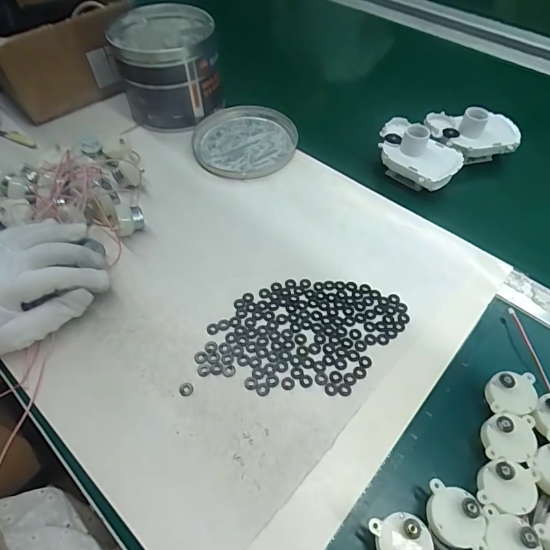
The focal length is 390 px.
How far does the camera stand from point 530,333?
34.4 cm

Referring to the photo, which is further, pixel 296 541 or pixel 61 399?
pixel 61 399

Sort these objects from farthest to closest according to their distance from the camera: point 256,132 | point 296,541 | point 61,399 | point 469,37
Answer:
point 469,37
point 256,132
point 61,399
point 296,541

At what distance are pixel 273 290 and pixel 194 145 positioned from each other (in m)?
0.23

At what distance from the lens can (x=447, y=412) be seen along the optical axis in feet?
1.01

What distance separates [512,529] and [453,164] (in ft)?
1.11

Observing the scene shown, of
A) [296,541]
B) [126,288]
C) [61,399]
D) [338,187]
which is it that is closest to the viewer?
[296,541]

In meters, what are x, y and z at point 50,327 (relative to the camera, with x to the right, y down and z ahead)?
(-0.186, 0.043, 0.324)

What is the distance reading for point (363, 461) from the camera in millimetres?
284

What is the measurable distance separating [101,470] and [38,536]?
143 mm

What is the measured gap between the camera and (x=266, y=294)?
0.37m

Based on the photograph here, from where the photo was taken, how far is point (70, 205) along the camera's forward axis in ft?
1.27

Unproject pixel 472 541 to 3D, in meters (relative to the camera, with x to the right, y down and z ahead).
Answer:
(0.119, 0.161, 0.236)

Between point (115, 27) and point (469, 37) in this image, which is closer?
point (115, 27)

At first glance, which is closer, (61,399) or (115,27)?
(61,399)

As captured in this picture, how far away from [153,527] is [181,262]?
0.733 ft

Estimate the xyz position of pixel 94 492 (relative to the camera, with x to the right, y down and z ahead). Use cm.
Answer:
(-12.7, 15.3, 27.6)

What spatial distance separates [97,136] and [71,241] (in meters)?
0.17

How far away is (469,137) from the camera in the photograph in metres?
0.46

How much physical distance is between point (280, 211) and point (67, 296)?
22.2 centimetres

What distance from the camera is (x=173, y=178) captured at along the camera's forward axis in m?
0.46

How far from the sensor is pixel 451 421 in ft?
1.00

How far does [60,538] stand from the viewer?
35.6 centimetres
